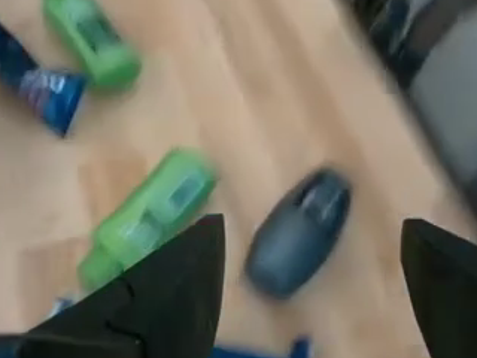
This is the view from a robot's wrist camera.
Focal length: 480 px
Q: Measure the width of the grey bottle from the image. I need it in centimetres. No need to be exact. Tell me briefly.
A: Just about 4 centimeters.
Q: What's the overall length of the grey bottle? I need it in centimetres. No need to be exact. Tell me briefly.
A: I make the grey bottle about 9 centimeters.
